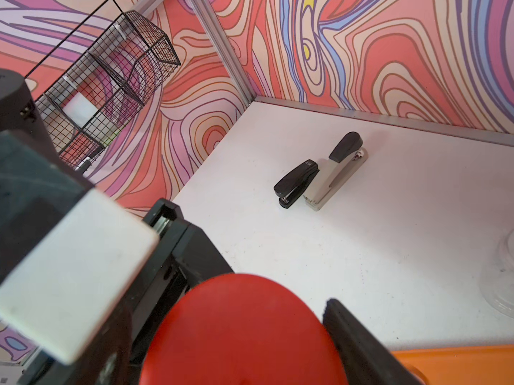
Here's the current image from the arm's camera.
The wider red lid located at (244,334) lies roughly 0.6 in from the fingertips.
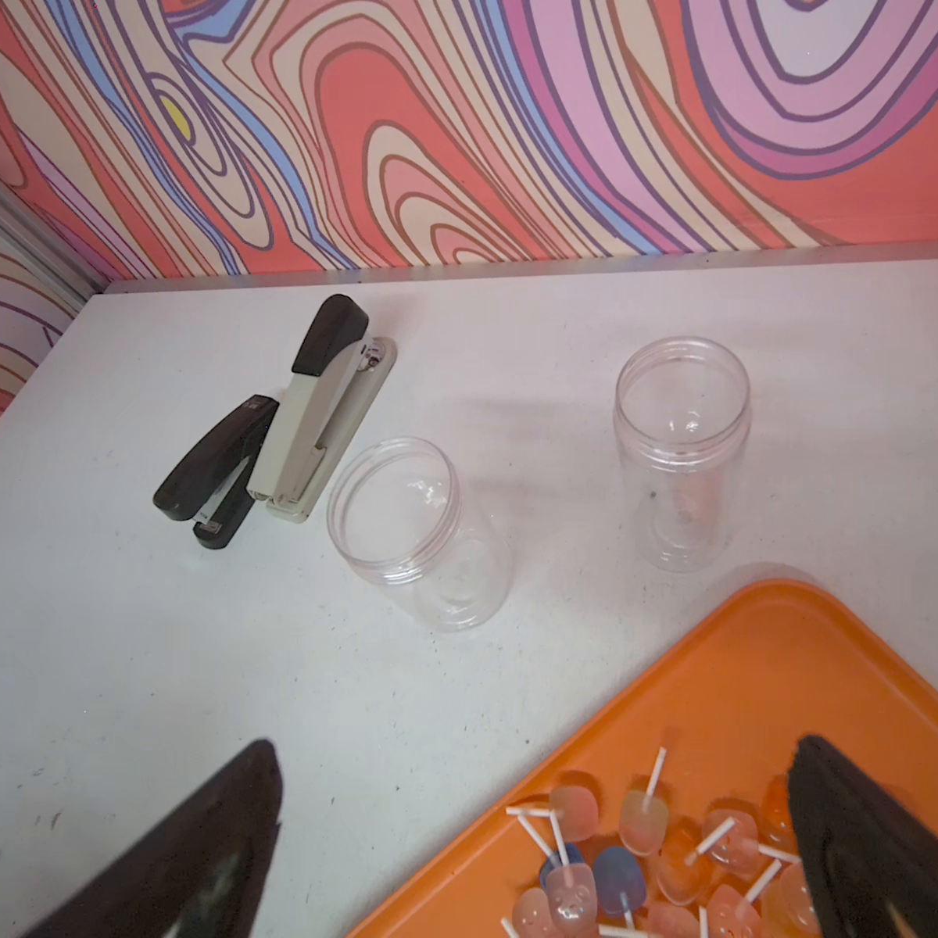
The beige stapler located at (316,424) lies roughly 12.9 in from the fingertips.
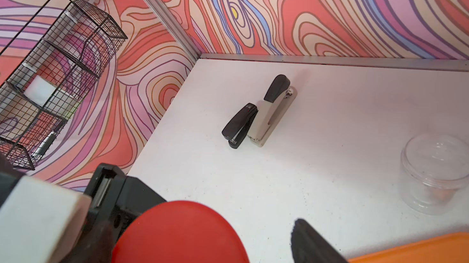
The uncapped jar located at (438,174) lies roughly 10.5 in from the fingertips.
